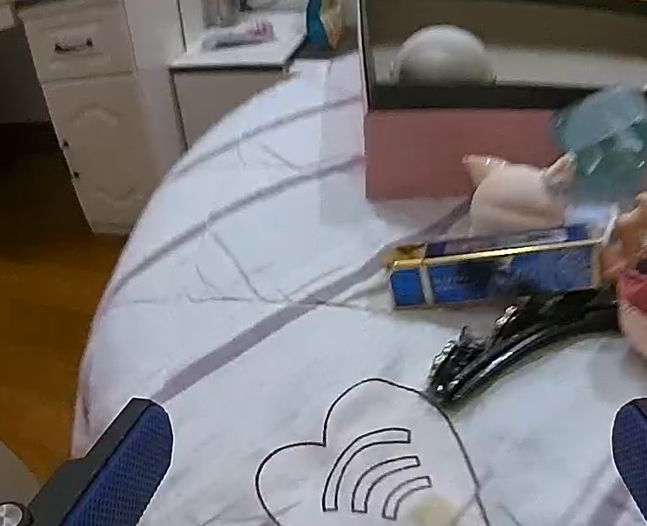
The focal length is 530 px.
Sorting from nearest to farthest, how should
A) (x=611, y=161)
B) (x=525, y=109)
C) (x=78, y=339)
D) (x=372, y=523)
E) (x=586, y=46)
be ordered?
(x=372, y=523)
(x=611, y=161)
(x=525, y=109)
(x=586, y=46)
(x=78, y=339)

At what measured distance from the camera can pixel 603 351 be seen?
171 mm

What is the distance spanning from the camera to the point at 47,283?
51.03 inches

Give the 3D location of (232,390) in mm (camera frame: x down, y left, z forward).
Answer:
(42, 31, 172)

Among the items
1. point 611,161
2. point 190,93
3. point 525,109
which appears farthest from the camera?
point 190,93

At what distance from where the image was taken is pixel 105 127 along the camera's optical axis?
46.82 inches

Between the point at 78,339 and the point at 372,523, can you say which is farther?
the point at 78,339

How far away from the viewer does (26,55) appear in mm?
1697

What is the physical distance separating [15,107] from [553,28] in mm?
2135

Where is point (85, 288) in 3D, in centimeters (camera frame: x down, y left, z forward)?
(6.8, 61.3, 127.4)

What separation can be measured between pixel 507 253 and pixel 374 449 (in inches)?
3.21

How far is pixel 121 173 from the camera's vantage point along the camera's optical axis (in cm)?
128.0

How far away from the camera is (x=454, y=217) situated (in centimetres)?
23.6

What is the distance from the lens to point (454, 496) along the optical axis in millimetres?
137

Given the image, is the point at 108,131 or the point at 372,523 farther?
the point at 108,131

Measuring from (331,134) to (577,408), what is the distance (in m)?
0.20

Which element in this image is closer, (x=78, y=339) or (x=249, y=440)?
(x=249, y=440)

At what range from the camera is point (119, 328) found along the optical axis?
201 mm

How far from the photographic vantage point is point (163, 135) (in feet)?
4.11

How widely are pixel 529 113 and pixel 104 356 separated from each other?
0.21 meters

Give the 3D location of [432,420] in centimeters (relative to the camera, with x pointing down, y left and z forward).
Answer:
(4.9, -3.3, 15.8)

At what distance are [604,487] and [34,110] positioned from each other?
7.352 feet

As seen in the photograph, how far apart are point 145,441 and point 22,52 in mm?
2118
